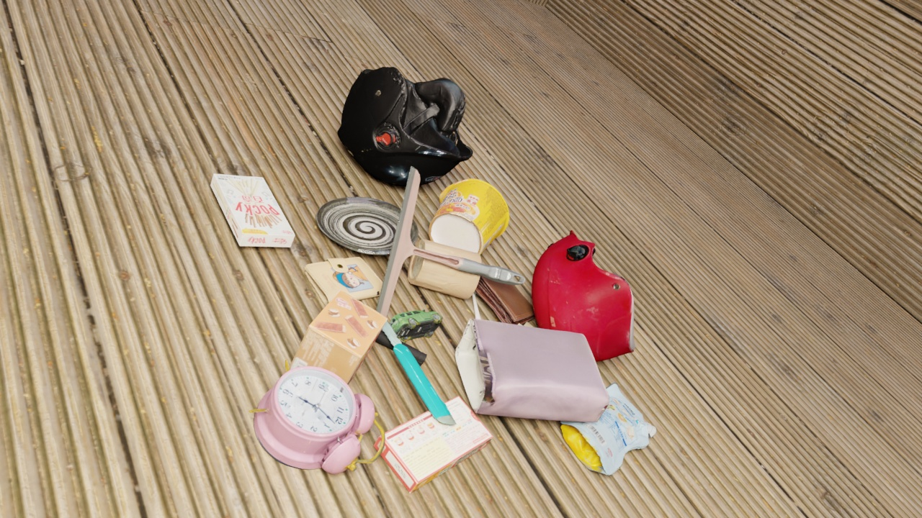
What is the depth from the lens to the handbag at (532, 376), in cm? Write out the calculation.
Opposite edges: (457, 365), (602, 379)
Physical size across the view ≈ 21.7 cm
Size in pixels = √((602 − 457)² + (379 − 365)²) = 146 px
Focal length ≈ 660 px
Distance from the camera = focal length × physical size ÷ size in pixels = 660 × 21.7 ÷ 146 = 98.1 cm
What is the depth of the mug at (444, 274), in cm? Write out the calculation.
Opposite edges: (408, 260), (479, 279)
Physical size across the view ≈ 12.8 cm
Size in pixels = √((479 − 408)² + (279 − 260)²) = 73 px
Distance from the camera = focal length × physical size ÷ size in pixels = 660 × 12.8 ÷ 73 = 115.7 cm
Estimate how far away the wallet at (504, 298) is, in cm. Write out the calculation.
Opposite edges: (484, 278), (523, 323)
Physical size across the view ≈ 10.8 cm
Size in pixels = √((523 − 484)² + (323 − 278)²) = 60 px
Distance from the camera = focal length × physical size ÷ size in pixels = 660 × 10.8 ÷ 60 = 118.8 cm
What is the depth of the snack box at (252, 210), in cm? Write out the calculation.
Opposite edges: (213, 175), (291, 246)
Physical size across the view ≈ 16.6 cm
Size in pixels = √((291 − 213)² + (246 − 175)²) = 105 px
Distance from the camera = focal length × physical size ÷ size in pixels = 660 × 16.6 ÷ 105 = 104.3 cm
